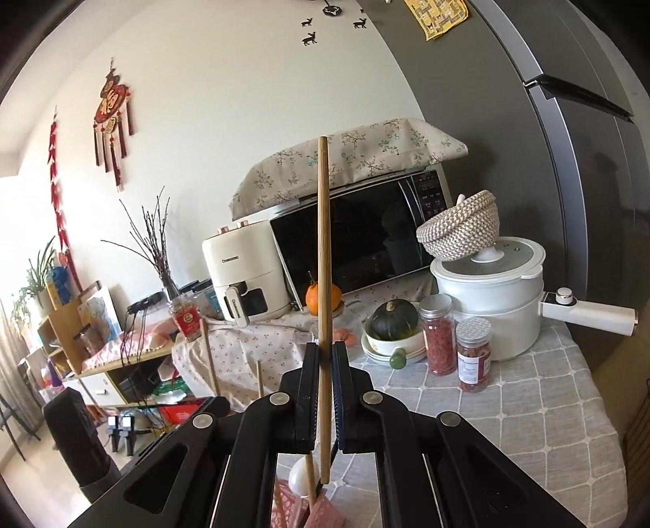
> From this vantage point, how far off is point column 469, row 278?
346 mm.
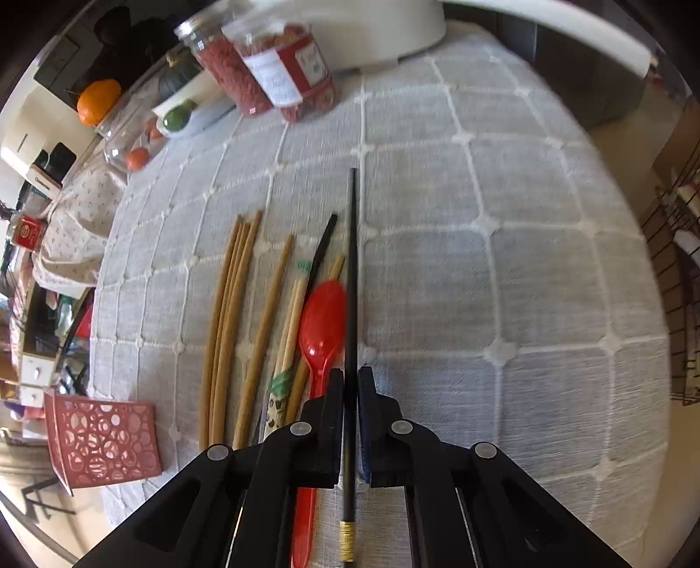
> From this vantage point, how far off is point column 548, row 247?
117 mm.
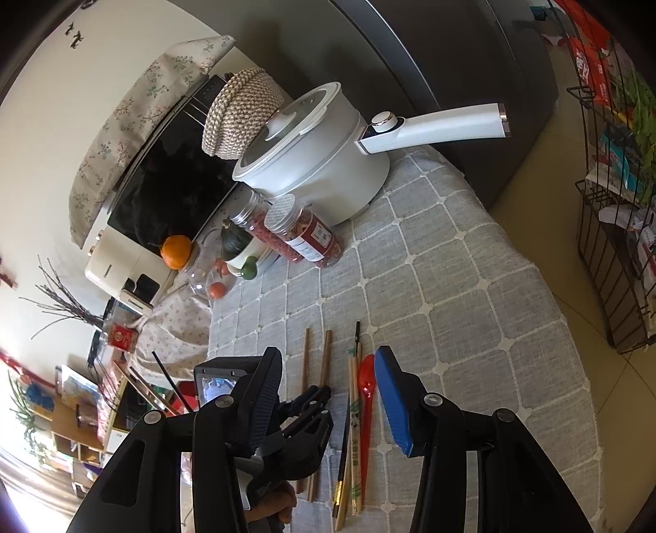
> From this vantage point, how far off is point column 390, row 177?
391 mm.
